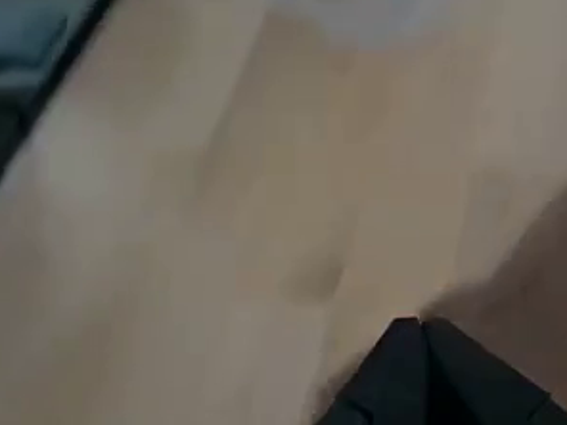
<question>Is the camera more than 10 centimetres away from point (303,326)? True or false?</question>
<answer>true</answer>
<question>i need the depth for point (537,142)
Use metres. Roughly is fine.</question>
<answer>around 0.23 metres</answer>
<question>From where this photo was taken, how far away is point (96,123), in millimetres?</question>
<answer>around 344 millimetres</answer>
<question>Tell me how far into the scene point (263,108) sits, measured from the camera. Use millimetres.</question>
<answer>around 303 millimetres</answer>
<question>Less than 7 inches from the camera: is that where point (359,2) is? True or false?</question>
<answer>false</answer>
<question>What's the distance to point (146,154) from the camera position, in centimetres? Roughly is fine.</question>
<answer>around 31 centimetres</answer>
